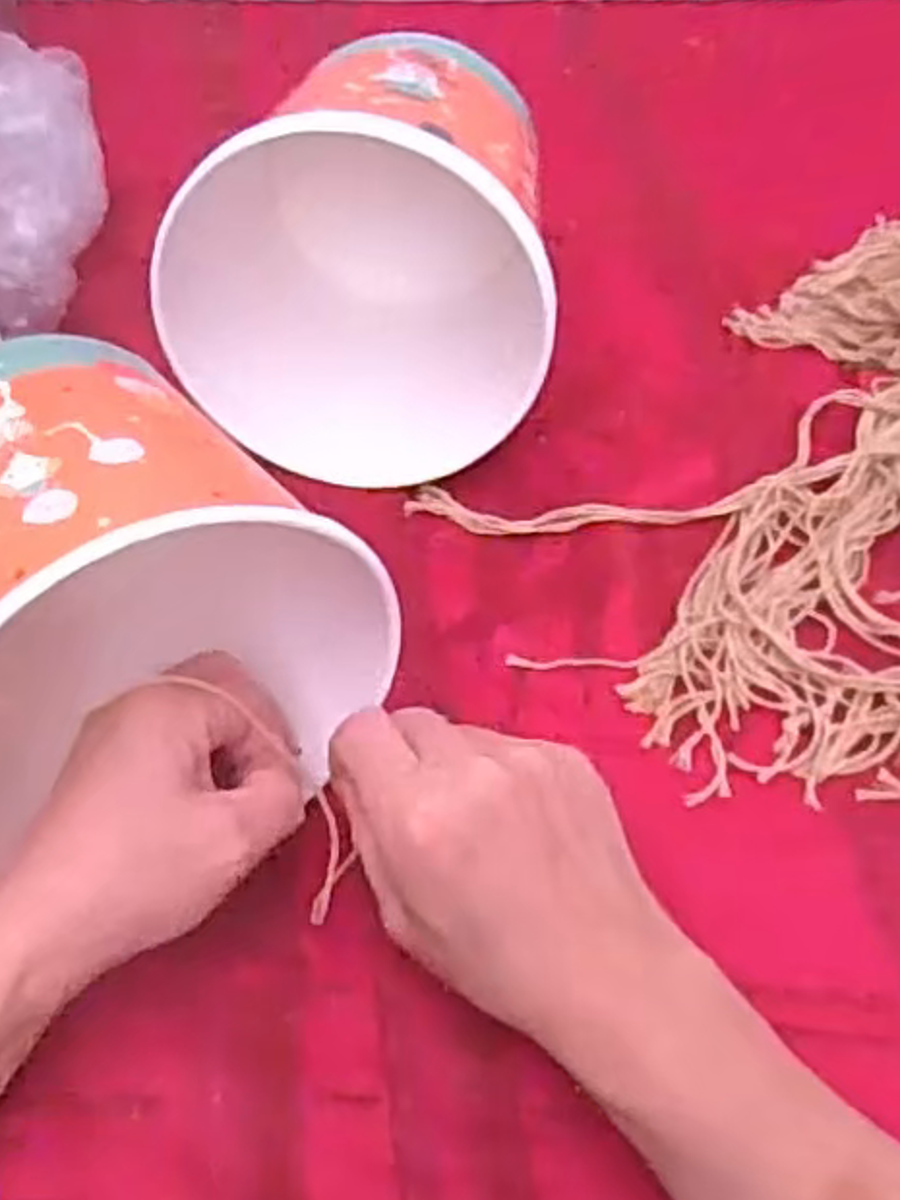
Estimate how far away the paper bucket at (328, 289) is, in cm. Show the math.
Endpoints: (368, 36), (368, 491)
Physical size ≈ 20.0 cm
Apparent size = 491 - 36 = 455 px
Focal length ≈ 1150 px
Depth = focal length · physical size / apparent size = 1150 · 20.0 / 455 = 50.5 cm
